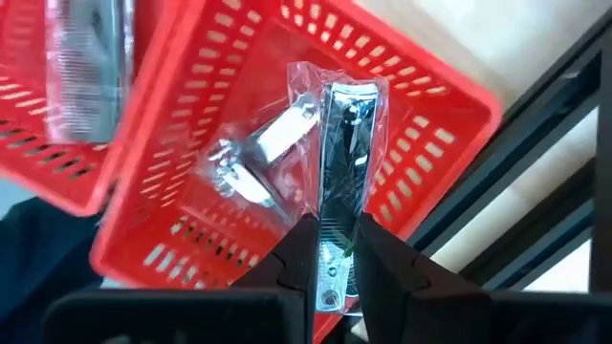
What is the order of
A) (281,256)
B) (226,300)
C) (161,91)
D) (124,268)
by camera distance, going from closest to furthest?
(226,300) → (281,256) → (161,91) → (124,268)

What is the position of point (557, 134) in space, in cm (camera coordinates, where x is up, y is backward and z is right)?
(1.8, -13.9, 11.4)

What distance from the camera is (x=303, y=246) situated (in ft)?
0.255

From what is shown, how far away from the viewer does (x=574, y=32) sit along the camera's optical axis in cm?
14.2

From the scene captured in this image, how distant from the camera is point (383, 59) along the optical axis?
120mm

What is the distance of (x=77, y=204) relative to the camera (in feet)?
0.426

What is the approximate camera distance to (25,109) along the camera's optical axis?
0.155 metres

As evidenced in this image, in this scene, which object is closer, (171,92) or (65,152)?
(171,92)

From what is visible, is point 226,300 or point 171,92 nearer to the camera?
point 226,300

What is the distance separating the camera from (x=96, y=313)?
0.115 feet

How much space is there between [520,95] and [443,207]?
2.68 inches

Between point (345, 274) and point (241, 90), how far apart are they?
0.107 metres

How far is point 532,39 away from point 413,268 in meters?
0.141

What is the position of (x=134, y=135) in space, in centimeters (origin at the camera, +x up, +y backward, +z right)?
(1.4, -11.8, -6.6)

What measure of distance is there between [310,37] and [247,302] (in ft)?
0.458

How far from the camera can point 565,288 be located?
0.555ft

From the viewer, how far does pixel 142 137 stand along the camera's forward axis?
11.8 centimetres

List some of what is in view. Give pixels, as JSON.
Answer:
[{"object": "clear wrapper", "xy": [339, 182]}]
